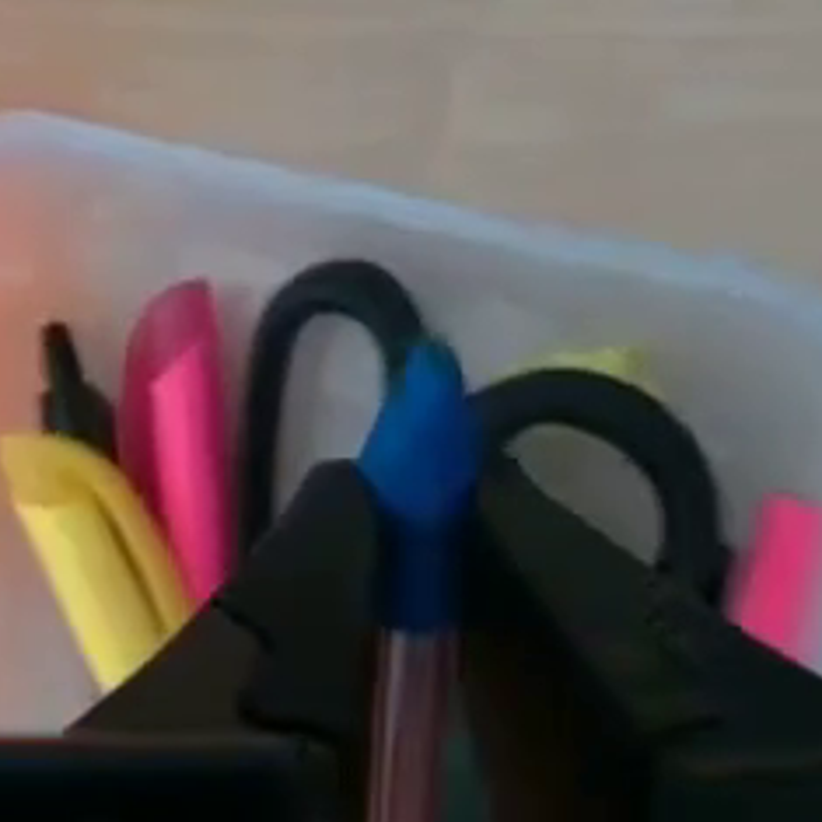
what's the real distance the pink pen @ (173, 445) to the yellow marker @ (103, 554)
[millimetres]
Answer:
19 mm.
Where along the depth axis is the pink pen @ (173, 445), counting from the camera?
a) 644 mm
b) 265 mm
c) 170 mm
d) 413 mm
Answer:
c) 170 mm
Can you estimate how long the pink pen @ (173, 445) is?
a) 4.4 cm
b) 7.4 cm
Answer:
a) 4.4 cm
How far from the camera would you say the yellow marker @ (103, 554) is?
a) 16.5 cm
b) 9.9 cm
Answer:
a) 16.5 cm
